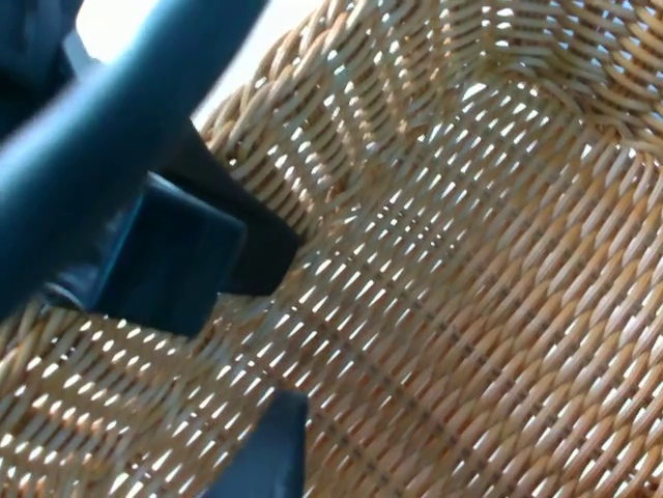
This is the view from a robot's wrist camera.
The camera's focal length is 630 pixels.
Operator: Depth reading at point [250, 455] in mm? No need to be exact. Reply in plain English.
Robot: Around 90 millimetres.
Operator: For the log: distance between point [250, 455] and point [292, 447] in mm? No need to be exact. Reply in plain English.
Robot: Looks like 7 millimetres.
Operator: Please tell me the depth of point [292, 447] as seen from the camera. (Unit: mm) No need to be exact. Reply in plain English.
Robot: About 93 millimetres from the camera.
